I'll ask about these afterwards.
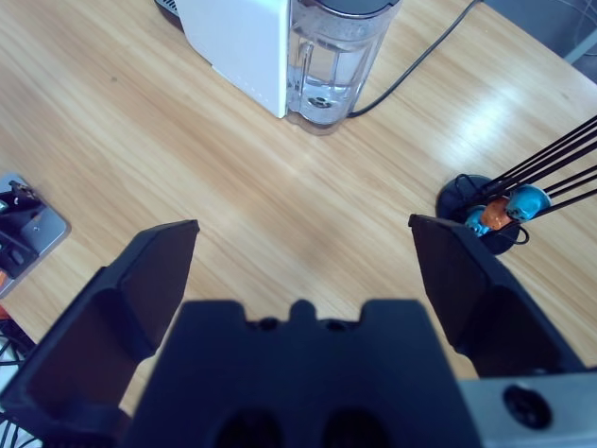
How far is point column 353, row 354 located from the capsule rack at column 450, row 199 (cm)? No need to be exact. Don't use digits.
Thirty-seven centimetres.
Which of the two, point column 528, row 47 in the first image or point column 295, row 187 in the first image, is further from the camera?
Point column 528, row 47 in the first image.
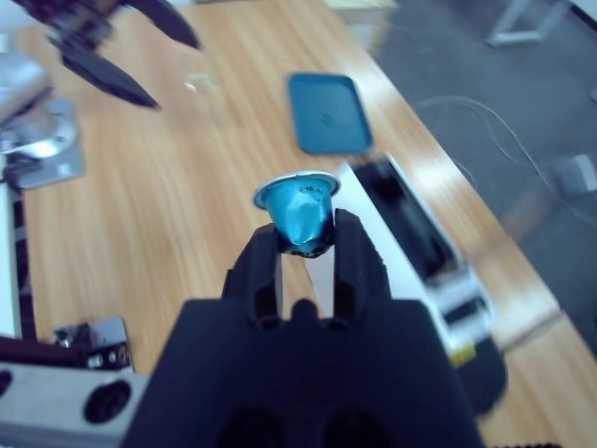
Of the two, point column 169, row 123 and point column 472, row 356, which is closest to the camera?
Point column 472, row 356.
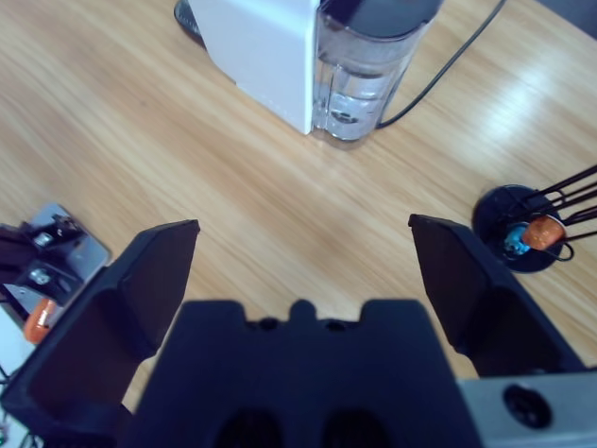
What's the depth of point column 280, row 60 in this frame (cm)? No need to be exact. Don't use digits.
Twenty-eight centimetres.
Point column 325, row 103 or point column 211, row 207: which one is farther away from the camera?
Point column 211, row 207.
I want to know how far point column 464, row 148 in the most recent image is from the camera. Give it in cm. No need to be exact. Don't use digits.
Thirty-seven centimetres.
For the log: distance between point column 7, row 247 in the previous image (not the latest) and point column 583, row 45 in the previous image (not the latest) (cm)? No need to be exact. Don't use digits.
Four hundred forty-eight centimetres.
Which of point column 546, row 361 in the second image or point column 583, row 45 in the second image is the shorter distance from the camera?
Point column 546, row 361 in the second image.
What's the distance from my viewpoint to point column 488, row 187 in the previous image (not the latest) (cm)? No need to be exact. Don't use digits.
One hundred sixty-four centimetres.
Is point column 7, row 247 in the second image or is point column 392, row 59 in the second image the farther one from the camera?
Point column 392, row 59 in the second image.
